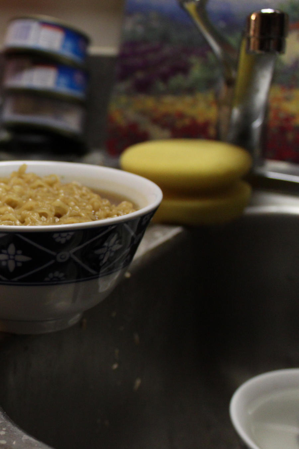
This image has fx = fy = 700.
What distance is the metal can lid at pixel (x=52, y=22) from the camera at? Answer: 74.3 centimeters
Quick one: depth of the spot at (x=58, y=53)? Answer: 75.2 centimeters
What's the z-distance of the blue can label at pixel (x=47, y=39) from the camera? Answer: 74.9 centimeters
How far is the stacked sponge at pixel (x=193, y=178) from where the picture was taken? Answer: 56.3 centimeters
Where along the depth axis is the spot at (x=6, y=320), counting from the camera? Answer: 43.0 centimeters
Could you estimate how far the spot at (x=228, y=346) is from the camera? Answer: 59.8 centimeters
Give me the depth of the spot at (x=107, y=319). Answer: 50.9 centimeters
